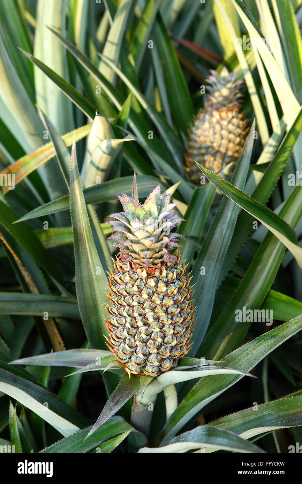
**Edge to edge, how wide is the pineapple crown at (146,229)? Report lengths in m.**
approx. 0.09 metres

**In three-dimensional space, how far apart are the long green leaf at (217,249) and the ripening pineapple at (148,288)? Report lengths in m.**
approx. 0.18 metres

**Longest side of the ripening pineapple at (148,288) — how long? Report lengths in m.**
approx. 0.24 metres

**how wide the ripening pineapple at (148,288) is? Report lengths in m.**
approx. 0.10 metres

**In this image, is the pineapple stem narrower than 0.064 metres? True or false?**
true

